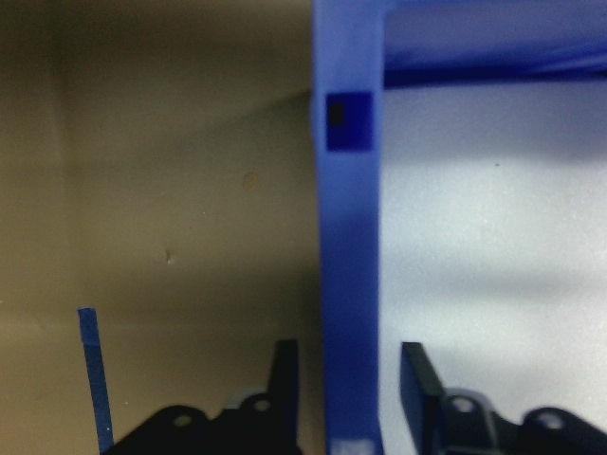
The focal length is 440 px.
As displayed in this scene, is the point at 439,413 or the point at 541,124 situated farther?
the point at 541,124

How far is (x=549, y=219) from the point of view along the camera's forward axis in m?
0.190

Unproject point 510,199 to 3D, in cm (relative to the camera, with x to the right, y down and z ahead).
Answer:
(8.7, -1.2, 18.8)

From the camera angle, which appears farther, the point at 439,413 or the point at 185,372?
the point at 185,372

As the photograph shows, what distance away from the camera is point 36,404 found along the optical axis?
0.763 feet

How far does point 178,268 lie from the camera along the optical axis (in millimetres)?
209

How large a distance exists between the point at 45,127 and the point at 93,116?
23mm

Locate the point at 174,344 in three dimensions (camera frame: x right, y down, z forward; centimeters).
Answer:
(-6.6, 5.8, 21.9)

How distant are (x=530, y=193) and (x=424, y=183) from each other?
4.5cm

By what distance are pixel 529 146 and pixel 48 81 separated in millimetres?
210

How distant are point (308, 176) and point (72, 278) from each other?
0.125 metres

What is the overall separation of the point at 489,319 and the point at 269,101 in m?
0.141

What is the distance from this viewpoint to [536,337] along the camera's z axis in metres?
0.204

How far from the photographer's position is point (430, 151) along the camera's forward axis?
7.30 inches

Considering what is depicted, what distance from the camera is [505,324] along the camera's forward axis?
0.666ft

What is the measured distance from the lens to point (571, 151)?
0.183 meters

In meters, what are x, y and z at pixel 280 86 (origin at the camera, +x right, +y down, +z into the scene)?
(-0.012, -0.061, 0.190)

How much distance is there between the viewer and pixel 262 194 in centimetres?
20.0

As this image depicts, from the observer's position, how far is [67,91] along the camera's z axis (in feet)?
0.639

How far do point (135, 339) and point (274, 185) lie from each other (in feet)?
0.347

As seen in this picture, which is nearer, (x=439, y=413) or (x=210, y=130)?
(x=439, y=413)
